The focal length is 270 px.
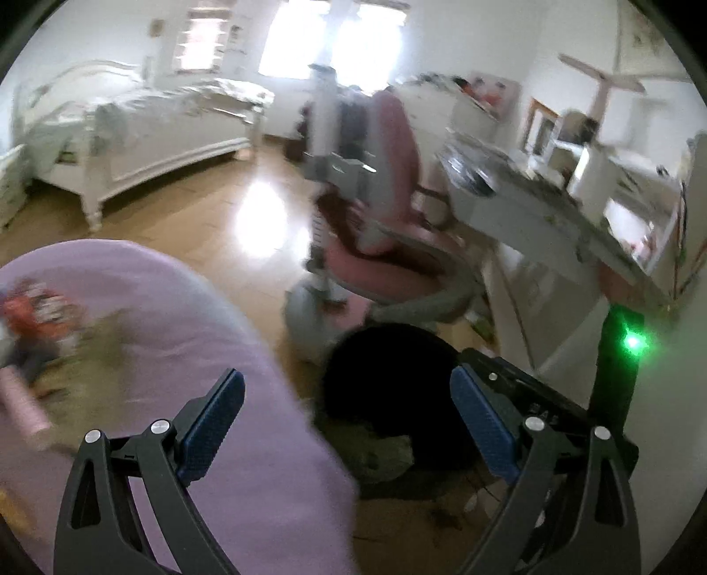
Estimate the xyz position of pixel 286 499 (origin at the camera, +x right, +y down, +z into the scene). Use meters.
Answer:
(-0.036, 0.121, 0.126)

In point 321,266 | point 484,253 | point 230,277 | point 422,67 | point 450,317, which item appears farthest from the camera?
point 422,67

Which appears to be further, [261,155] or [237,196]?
[261,155]

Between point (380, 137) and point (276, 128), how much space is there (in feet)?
10.89

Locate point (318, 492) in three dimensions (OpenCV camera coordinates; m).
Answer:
(-0.018, 0.121, 0.135)

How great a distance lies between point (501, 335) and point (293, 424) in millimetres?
981

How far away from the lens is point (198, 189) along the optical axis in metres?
1.61

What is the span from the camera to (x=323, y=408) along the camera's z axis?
30.0 centimetres

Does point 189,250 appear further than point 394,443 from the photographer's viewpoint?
Yes

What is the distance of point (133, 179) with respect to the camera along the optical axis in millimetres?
1165

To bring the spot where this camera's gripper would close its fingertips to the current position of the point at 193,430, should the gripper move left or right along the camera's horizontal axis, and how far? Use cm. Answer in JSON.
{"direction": "left", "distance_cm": 4.8}

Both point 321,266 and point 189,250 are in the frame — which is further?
point 189,250

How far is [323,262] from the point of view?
811 millimetres

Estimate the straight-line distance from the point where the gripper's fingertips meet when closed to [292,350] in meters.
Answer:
0.83

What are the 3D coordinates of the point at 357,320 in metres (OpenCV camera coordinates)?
(0.033, 0.083, 0.916)

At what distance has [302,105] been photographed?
9.062 ft

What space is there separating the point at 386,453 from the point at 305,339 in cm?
45.2

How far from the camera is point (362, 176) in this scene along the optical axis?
0.57 m

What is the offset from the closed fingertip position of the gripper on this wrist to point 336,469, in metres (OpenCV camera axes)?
(-0.007, 0.086, 0.030)

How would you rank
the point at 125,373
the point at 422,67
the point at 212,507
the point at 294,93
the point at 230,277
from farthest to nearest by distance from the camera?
the point at 294,93 → the point at 422,67 → the point at 230,277 → the point at 125,373 → the point at 212,507

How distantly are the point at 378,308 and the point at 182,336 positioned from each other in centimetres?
50.2

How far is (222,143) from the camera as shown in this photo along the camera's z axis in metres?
1.88

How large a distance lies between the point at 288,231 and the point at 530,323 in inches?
51.24

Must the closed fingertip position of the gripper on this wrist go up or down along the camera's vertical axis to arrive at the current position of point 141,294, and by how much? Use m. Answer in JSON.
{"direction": "up", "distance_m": 0.036}

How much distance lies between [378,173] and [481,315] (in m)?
1.11

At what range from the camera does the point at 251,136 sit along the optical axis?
7.284 feet

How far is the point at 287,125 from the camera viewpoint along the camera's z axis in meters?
2.96
